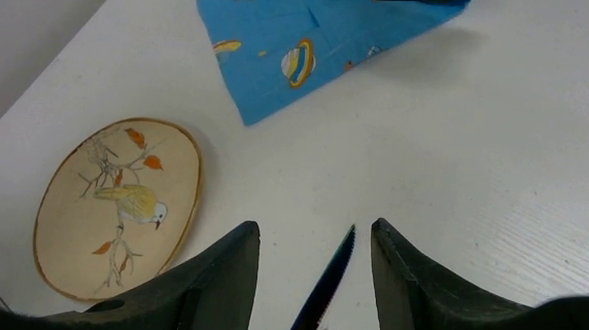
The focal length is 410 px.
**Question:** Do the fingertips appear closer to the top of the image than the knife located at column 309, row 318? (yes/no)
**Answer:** Yes.

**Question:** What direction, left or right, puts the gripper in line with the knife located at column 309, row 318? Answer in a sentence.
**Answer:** Horizontally, the knife located at column 309, row 318 is offset from the gripper to the left.

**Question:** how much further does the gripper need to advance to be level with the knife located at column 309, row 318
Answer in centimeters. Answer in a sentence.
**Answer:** Along the tool axis, the knife located at column 309, row 318 sits beyond the tool tip by 4.5 centimeters.

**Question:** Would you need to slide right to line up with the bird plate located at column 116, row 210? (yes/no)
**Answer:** no

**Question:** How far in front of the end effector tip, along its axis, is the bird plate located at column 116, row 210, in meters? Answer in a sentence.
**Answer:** The remaining forward travel before the fingers are even with the bird plate located at column 116, row 210 is 0.165 meters.

